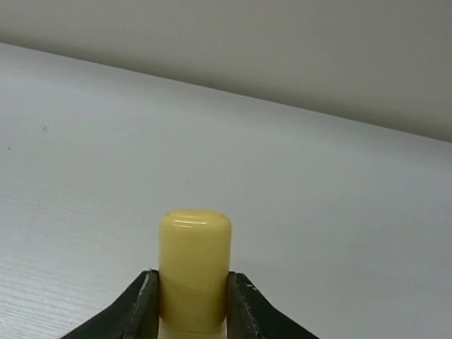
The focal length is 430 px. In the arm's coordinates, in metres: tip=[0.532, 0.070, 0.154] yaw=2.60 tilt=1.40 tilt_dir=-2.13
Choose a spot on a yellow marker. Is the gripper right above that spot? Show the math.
Yellow marker: pixel (193, 235)
Spot straight below the gripper: (192, 281)
Error right in the image ≈ -0.002 m
Error up in the image ≈ 0.003 m
Image right, in the arm's axes = (cos(yaw), sin(yaw)) = (cos(2.60), sin(2.60)) = (-0.857, 0.516)
Image up, in the arm's axes = (-sin(yaw), cos(yaw)) = (-0.516, -0.857)
Move = error right × image right + error up × image up = -0.002 × (-0.857, 0.516) + 0.003 × (-0.516, -0.857) = (0.000, -0.004) m
Target = tip + move = (0.532, 0.070) + (0.000, -0.004) = (0.532, 0.066) m
Distance to move = √(0.000² + (-0.004)²) = 0.004 m
Lined up (within 0.02 m)? 0.004 < 0.02, so yes
